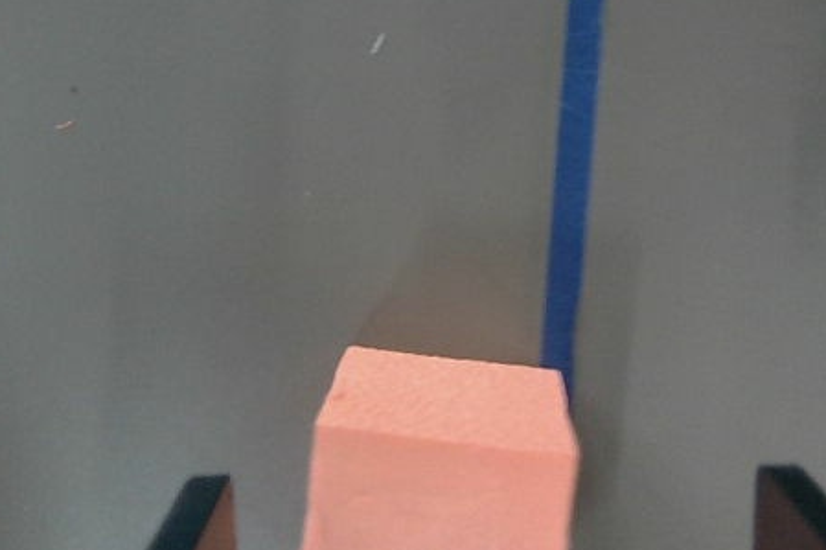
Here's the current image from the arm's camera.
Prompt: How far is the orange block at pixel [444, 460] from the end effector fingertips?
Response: 0.015 m

